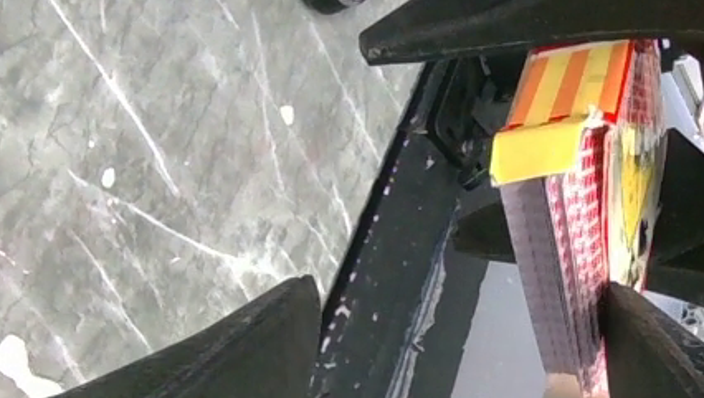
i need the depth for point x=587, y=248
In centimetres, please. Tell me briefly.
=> Roughly 12 centimetres.
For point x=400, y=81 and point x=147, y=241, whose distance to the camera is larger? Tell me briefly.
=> That's point x=400, y=81.
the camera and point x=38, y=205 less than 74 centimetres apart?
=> yep
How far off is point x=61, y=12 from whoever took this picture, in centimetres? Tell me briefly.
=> 32 centimetres from the camera.
